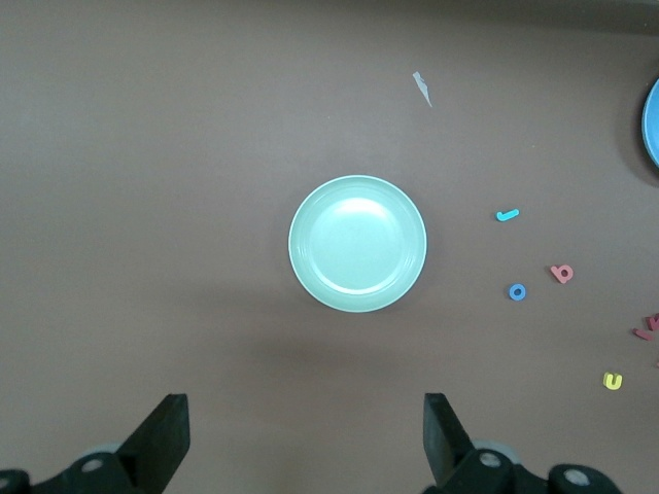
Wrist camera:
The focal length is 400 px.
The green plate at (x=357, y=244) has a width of 19.8 cm.
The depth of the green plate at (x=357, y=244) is 59.4 cm.
